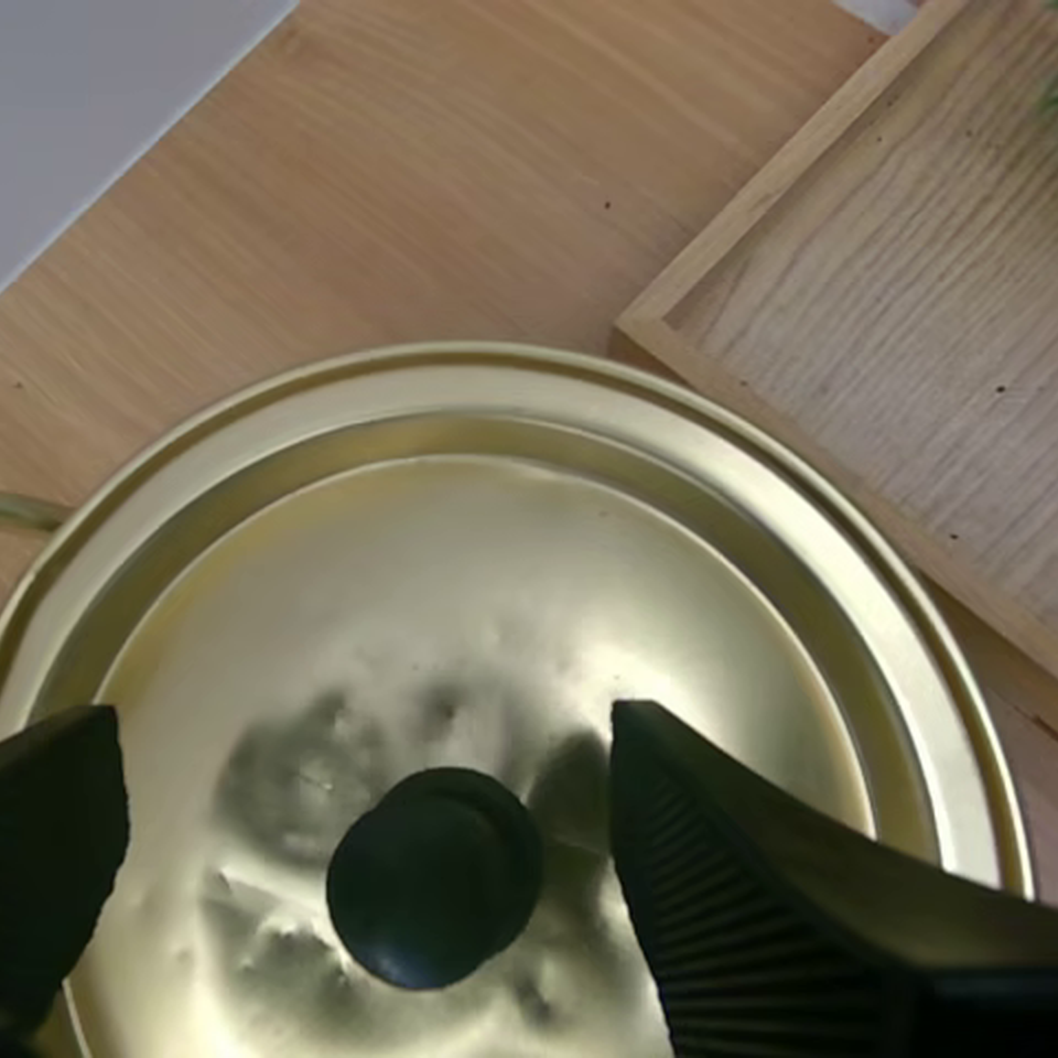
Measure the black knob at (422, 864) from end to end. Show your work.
Physical span ~ 2.4 cm
Edge pixels: (373, 808), (500, 951)
Apparent span = sqrt((500 - 373)**2 + (951 - 808)**2) = 191 px
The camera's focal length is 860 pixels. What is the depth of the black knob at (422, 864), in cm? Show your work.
Depth = focal length * physical span / apparent span = 860 * 2.4 / 191 = 10.8 cm
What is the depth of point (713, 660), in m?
0.136
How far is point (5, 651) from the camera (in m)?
0.144
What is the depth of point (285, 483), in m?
0.151
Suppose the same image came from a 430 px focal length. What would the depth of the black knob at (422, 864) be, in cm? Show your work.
Depth = focal length * physical span / apparent span = 430 * 2.4 / 191 = 5.4 cm
